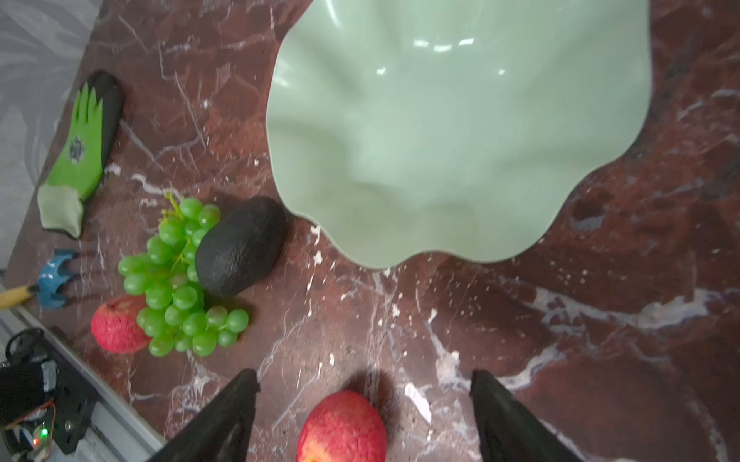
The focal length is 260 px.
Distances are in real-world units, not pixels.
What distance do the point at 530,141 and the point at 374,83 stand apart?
0.453 feet

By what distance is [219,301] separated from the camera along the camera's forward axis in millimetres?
270

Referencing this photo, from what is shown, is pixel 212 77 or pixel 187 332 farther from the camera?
pixel 212 77

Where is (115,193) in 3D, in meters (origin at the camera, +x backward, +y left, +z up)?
(-0.372, 0.350, 0.053)

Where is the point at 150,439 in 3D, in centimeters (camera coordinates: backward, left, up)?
(-27.6, 22.3, -20.7)

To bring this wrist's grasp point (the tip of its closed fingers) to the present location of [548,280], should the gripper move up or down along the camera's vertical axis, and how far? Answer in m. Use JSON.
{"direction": "up", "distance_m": 0.020}

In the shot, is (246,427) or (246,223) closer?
(246,427)

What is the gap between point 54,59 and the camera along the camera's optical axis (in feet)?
1.604

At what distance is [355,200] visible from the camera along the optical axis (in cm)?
20.1

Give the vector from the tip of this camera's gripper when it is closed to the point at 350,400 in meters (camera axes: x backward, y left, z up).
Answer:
(-0.089, 0.006, -0.060)

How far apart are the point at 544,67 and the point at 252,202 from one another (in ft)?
0.753

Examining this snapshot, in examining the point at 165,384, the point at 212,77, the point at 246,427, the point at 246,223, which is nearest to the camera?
the point at 246,427

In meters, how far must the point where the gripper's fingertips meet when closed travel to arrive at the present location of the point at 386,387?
0.125

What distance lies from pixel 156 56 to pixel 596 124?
1.735 ft

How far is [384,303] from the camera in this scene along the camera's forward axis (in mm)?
211

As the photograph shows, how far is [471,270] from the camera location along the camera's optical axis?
0.628 ft

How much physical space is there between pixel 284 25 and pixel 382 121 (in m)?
0.186

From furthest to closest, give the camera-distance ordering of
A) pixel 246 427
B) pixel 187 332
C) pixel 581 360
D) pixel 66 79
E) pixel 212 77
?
pixel 66 79
pixel 212 77
pixel 187 332
pixel 581 360
pixel 246 427

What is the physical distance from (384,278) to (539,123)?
0.475 ft

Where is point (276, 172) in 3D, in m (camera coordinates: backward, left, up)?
(-0.192, 0.062, 0.041)

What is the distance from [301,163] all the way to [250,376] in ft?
0.483

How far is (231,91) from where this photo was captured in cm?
31.5

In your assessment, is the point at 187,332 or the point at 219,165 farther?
the point at 219,165

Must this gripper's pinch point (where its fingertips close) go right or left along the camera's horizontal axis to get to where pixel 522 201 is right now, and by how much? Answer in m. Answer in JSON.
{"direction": "right", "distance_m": 0.086}

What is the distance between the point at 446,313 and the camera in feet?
0.635

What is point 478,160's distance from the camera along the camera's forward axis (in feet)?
0.630

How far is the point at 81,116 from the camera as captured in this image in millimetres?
398
